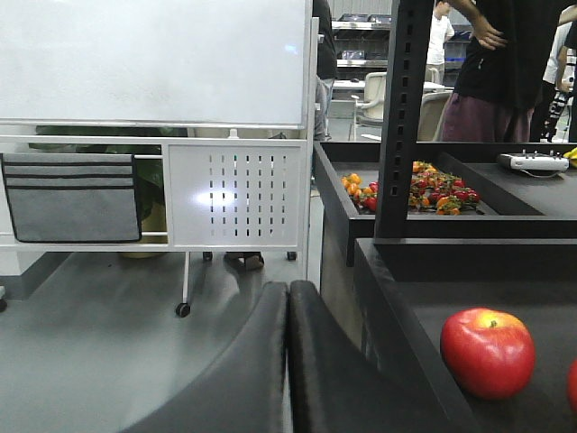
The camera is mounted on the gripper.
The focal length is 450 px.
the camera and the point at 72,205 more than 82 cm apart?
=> yes
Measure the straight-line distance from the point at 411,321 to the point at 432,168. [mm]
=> 926 mm
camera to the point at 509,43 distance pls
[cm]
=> 174.3 cm
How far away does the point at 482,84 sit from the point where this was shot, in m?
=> 1.829 m
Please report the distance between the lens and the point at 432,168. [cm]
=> 135.3 cm
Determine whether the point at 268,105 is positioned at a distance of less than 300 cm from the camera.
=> yes
